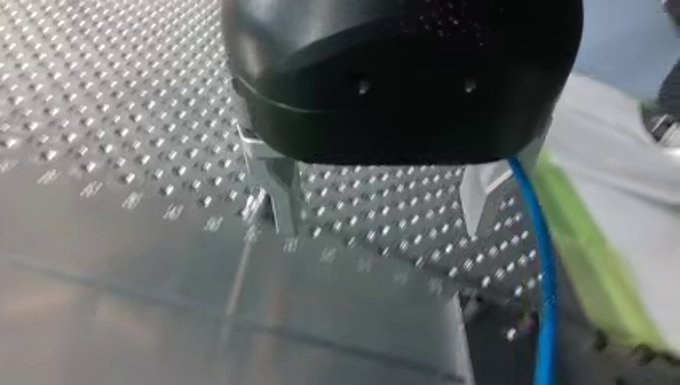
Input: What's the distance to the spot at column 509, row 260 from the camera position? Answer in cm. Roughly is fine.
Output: About 30cm.
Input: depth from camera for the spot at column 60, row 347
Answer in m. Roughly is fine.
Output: I'd estimate 0.17m.
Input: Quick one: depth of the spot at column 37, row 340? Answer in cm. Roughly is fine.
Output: It's 17cm away.
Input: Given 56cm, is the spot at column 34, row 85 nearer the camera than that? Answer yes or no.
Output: yes
